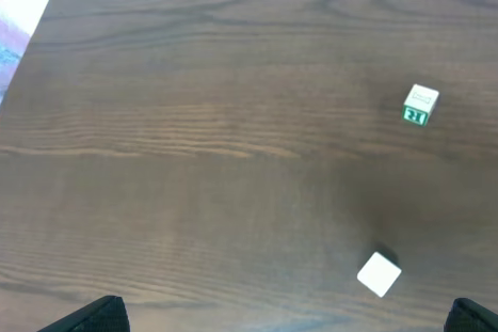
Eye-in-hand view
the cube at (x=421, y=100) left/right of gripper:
right
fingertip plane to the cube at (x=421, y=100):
0.321 metres
